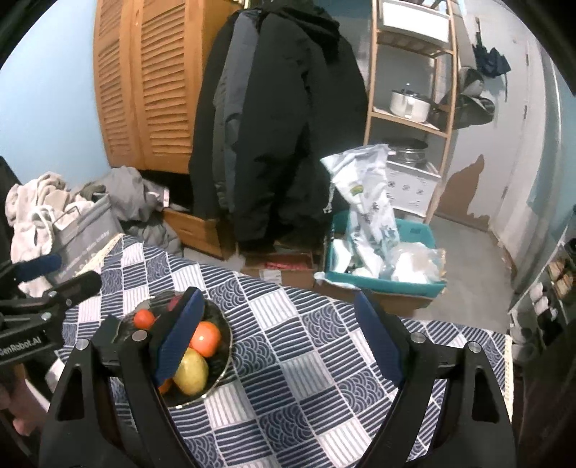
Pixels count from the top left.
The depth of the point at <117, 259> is 49.2 cm.
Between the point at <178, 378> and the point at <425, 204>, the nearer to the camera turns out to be the point at <178, 378>.
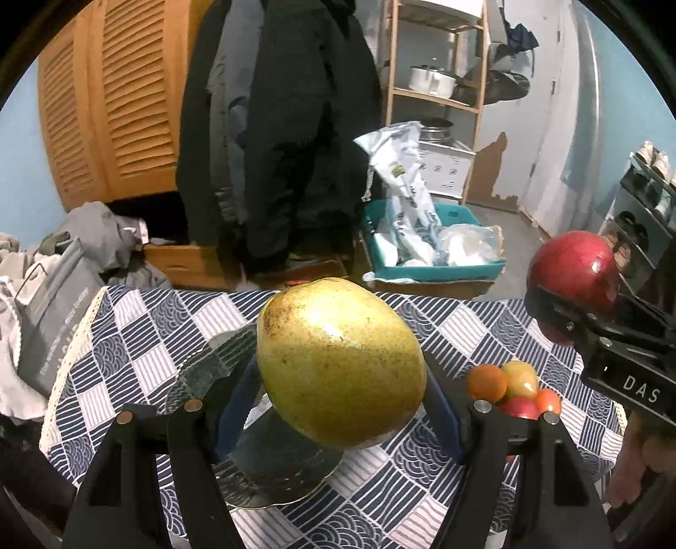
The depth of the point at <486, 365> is 31.7 cm.
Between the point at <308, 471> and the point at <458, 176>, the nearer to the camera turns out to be the point at <308, 471>.
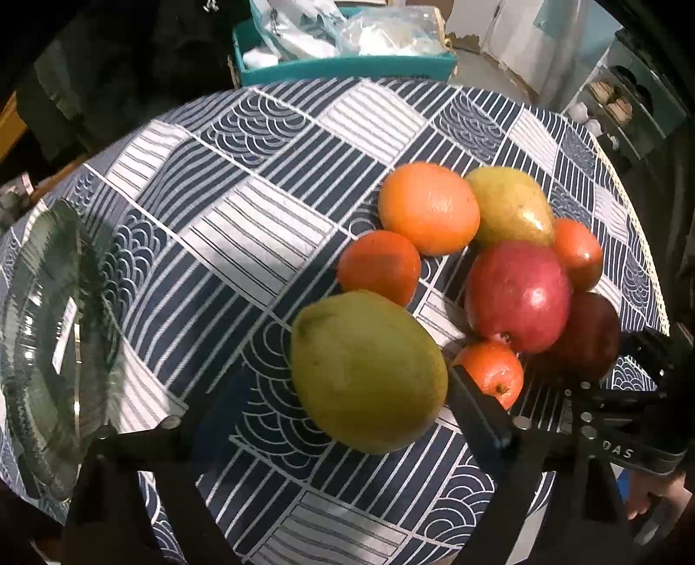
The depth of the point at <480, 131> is 21.4 cm.
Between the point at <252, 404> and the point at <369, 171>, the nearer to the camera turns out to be the point at <252, 404>.
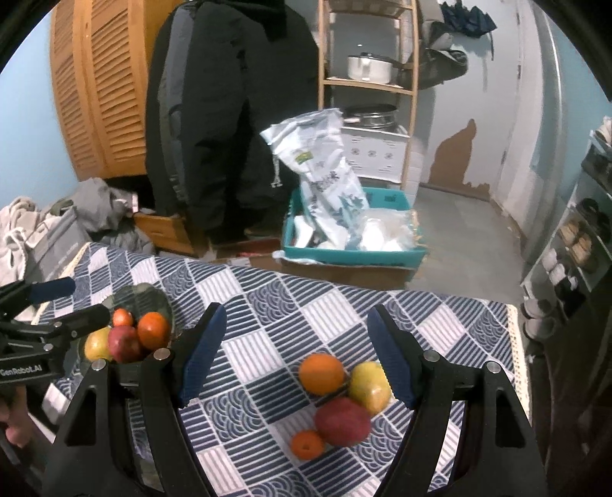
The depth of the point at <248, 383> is 30.4 cm.
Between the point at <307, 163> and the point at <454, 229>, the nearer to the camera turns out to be the point at <307, 163>.
